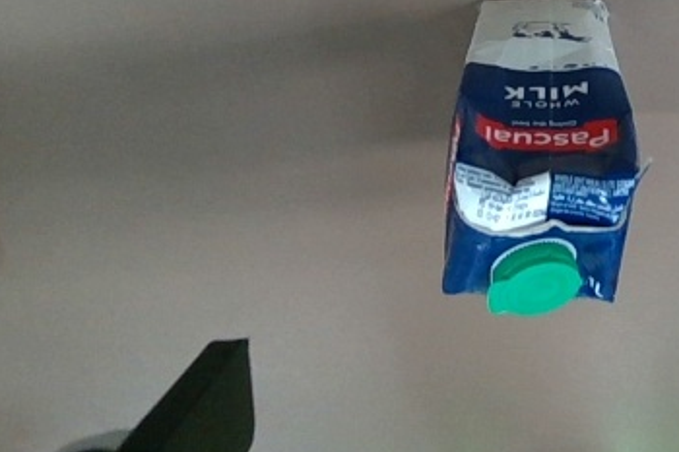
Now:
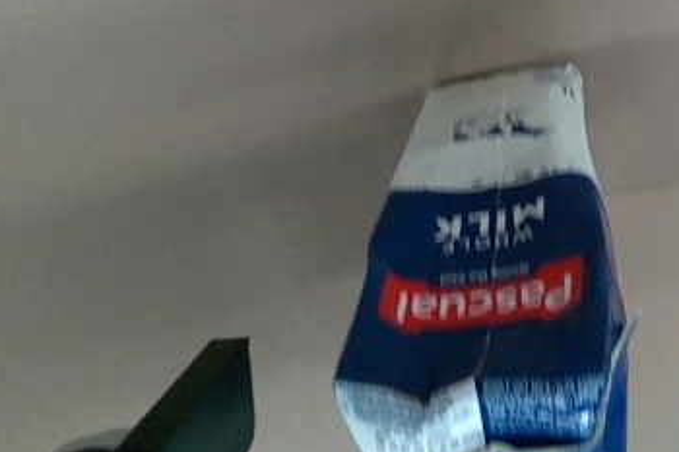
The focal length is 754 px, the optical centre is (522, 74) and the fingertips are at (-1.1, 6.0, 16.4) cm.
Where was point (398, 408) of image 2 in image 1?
[497, 185]
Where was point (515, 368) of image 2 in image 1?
[575, 172]
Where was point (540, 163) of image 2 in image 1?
[582, 60]
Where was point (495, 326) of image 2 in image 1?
[554, 152]
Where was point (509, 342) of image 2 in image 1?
[566, 160]
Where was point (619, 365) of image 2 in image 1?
[633, 195]
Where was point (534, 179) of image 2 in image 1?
[579, 68]
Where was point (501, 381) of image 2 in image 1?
[566, 176]
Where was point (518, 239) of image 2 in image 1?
[568, 104]
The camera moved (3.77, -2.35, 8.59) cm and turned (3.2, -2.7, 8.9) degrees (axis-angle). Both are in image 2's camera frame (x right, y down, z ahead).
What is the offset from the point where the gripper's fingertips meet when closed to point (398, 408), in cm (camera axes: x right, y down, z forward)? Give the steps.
Same point in image 1: (497, 185)
Lens distortion: small
Without the rotation = (497, 185) rotated by (-3.2, 2.7, -8.9) degrees = (553, 228)
Parallax in y = 228 - 408 = -180 px
Pixels from centre = 228 - 74 = 154 px
Depth = (focal length × move down - pixels from centre × move ahead) / parallax = (754 × (-2.35) - 154 × 8.59) / (-180) = (-1771.9 - 1322.86) / (-180) = -3094.76 / (-180) = 17.2 cm
Right of the camera = (x - centre x) × depth / focal length = (398 - 522) × 17.2 / 754 = -2.8 cm
Down from the camera = (y - centre y) × depth / focal length = (408 - 74) × 17.2 / 754 = 7.6 cm
Offset = (right, down, depth) - fingertips = (-2.8, 7.6, 17.2) - (-1.1, 6.0, 16.4) = (-1.7, 1.6, 0.8) cm
Would closing now pinch that exact spot? maybe
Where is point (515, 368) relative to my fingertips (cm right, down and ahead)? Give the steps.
Same point in image 1: (575, 172)
Lens distortion: small
Without the rotation = (575, 172) rotated by (-3.2, 2.7, -8.9) degrees = (629, 203)
Parallax in y = 203 - 368 = -165 px
Pixels from centre = 203 - 74 = 129 px
Depth = (focal length × move down - pixels from centre × move ahead) / parallax = (754 × (-2.35) - 129 × 8.59) / (-165) = (-1771.9 - 1108.11) / (-165) = -2880.01 / (-165) = 17.5 cm
Right of the camera = (x - centre x) × depth / focal length = (515 - 522) × 17.5 / 754 = -0.2 cm
Down from the camera = (y - centre y) × depth / focal length = (368 - 74) × 17.5 / 754 = 6.8 cm
Offset = (right, down, depth) - fingertips = (-0.2, 6.8, 17.5) - (-1.1, 6.0, 16.4) = (0.9, 0.8, 1.1) cm
Would closing now pinch that exact spot? maybe
